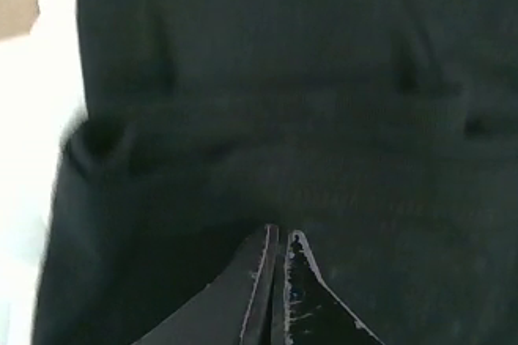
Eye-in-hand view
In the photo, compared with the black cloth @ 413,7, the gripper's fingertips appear lower.
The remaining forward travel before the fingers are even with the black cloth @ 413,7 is 6.5 centimeters.
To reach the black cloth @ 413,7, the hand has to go right.
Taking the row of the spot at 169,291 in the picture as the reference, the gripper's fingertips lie above it.
